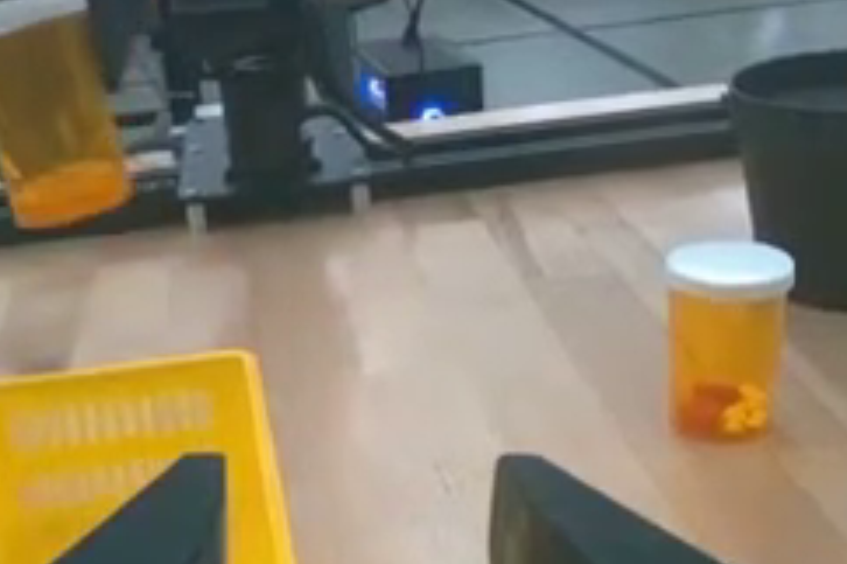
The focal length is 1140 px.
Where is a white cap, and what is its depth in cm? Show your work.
Position in the image: (719, 267)
Edge pixels: (670, 271), (792, 271)
Span in the image = 792 - 670 = 122 px
Real span ≈ 4.3 cm
Distance = focal length · real span / span in the image = 1140 · 4.3 / 122 = 40.2 cm
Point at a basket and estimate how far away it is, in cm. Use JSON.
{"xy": [57, 443], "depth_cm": 41.6}
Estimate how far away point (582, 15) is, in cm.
400.3
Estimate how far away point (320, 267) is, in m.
0.651
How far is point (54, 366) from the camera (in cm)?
56.9
